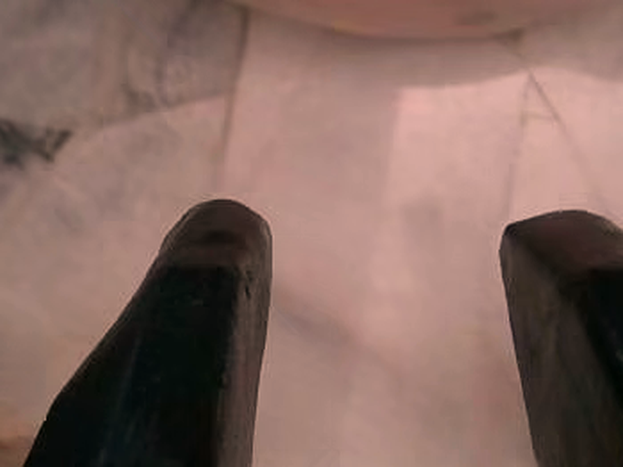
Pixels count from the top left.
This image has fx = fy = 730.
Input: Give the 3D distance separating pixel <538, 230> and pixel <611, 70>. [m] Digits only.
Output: 0.585
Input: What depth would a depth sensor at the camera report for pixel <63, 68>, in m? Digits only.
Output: 0.690
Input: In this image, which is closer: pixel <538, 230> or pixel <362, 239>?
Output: pixel <538, 230>
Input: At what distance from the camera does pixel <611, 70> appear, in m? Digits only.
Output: 0.609
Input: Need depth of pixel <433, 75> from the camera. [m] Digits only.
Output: 0.632
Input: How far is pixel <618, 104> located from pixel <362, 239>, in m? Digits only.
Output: 0.253
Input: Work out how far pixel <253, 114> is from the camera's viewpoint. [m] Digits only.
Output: 0.660
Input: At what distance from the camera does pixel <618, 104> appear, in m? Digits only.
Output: 0.609
